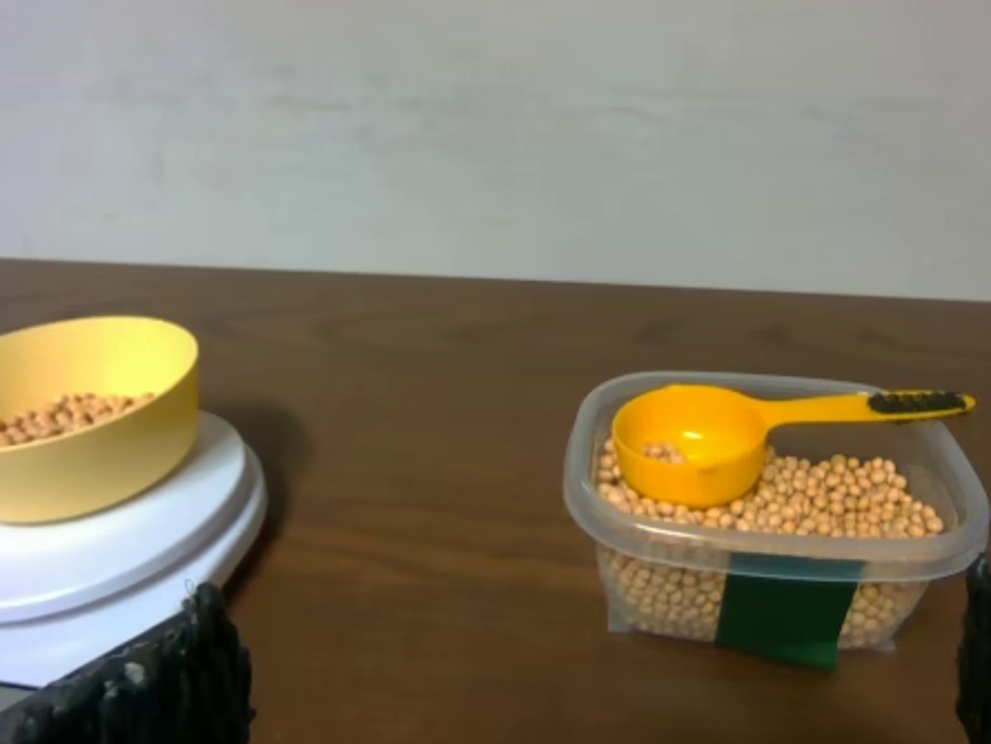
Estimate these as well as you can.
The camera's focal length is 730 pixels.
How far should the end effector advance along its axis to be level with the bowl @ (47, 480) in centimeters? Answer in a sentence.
It's 16.4 cm.
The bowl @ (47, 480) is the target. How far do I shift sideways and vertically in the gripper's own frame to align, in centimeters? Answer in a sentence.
Go 20.7 cm left and 7.2 cm down.
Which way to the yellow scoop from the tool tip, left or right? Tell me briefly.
Going by the photo, right.
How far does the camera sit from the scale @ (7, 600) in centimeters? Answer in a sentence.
I'd say 26.5 cm.
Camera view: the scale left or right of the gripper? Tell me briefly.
left
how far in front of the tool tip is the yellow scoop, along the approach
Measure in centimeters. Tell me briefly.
Around 21.9 cm forward.
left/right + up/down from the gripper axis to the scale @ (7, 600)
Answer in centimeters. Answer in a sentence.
You'd move 21.4 cm left and 10.7 cm down.
